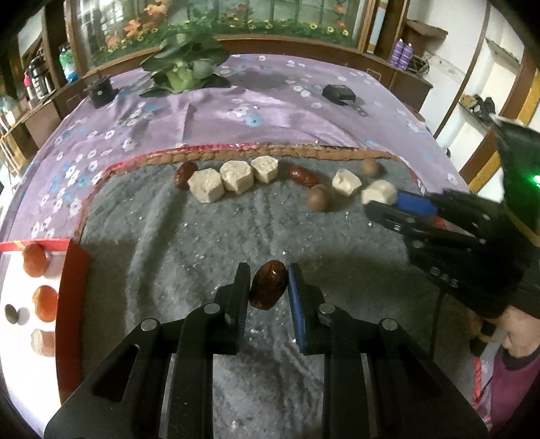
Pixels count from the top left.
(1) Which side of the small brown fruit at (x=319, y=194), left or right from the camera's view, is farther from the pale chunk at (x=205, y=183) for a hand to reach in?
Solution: right
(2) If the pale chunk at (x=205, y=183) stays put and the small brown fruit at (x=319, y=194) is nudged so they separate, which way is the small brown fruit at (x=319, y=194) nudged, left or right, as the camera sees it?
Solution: right
